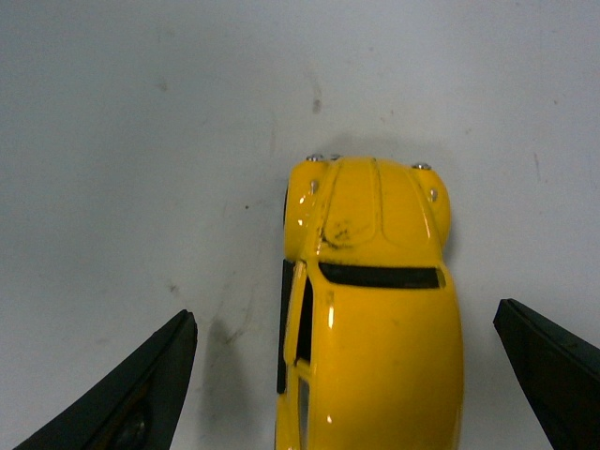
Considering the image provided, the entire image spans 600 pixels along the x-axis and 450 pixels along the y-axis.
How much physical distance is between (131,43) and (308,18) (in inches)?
2.65

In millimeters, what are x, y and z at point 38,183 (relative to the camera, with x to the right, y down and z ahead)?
(-83, -15, 118)

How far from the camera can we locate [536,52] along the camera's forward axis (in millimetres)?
158

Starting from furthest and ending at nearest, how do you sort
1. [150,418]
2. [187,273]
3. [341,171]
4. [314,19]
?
[314,19] > [187,273] > [341,171] > [150,418]

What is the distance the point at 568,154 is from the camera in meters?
0.148

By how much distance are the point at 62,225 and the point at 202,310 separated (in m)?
0.051

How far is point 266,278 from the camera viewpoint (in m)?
0.121

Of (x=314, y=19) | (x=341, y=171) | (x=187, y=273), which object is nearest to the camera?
(x=341, y=171)

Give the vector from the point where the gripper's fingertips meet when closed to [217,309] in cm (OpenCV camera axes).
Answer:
(-3.4, 0.3, 1.8)

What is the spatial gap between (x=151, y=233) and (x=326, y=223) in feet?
0.200

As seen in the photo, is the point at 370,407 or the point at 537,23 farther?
the point at 537,23

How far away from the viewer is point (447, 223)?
0.105 m

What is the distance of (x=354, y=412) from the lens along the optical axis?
7.7cm

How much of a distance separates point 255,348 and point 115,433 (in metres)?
0.053

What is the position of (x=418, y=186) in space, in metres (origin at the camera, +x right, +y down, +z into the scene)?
(0.032, -0.012, 0.101)

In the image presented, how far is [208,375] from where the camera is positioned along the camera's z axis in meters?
0.114

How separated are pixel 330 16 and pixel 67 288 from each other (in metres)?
0.137

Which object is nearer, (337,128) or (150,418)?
(150,418)

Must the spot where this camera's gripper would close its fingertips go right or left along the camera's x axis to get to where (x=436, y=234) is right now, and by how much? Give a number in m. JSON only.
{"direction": "right", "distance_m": 0.027}

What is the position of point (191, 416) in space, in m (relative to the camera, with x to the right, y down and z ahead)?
(-0.033, 0.056, 0.111)

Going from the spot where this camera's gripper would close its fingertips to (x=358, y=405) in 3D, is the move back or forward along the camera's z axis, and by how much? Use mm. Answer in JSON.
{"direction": "back", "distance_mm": 23}

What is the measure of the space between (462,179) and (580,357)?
8.0cm

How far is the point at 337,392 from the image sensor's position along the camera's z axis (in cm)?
7.8

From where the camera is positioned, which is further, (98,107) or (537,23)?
(537,23)

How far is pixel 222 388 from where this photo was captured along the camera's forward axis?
4.47 inches

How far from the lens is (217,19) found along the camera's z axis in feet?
0.461

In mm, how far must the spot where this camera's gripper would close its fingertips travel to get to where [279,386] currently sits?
27
